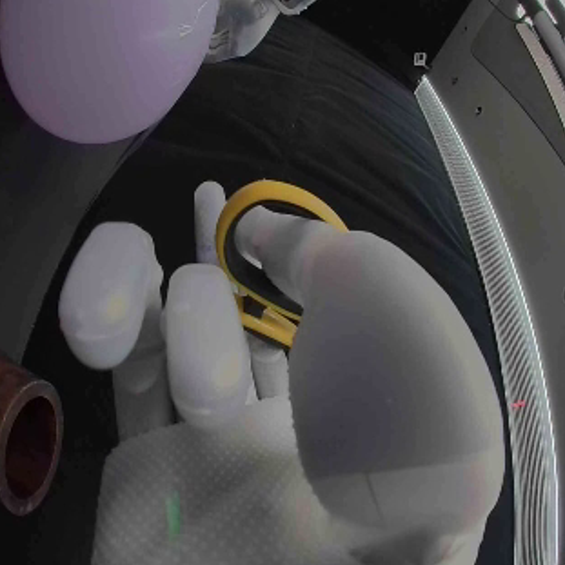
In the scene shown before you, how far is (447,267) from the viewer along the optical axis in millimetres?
1118

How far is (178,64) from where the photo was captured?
5.07 inches

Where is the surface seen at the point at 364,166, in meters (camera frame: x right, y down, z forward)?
(0.409, -0.475, 1.139)

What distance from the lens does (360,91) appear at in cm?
151.2

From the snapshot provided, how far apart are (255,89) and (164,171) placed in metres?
0.621

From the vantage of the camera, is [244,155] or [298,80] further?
[298,80]

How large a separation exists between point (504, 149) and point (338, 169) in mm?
1284

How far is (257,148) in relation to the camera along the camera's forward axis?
91.1 centimetres

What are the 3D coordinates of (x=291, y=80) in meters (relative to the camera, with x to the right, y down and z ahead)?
(0.036, -0.921, 1.214)

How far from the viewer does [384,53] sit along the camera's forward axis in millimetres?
1999

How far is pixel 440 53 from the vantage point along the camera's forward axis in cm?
183.6

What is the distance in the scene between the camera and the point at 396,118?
5.185ft

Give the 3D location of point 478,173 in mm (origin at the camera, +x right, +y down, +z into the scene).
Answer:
(1382, -627, 1315)

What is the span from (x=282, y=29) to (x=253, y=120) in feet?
3.809

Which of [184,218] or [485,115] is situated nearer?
[184,218]

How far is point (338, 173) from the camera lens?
3.398 ft

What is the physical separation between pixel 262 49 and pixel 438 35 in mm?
2156

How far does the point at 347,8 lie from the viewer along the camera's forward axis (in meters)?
1.822

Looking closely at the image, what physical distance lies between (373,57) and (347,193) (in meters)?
2.007

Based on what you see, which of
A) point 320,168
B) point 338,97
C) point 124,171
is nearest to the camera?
point 124,171

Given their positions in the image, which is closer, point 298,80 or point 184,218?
point 184,218

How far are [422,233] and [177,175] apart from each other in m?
1.148

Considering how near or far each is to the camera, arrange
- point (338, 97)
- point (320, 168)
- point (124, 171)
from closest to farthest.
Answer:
point (124, 171) → point (320, 168) → point (338, 97)
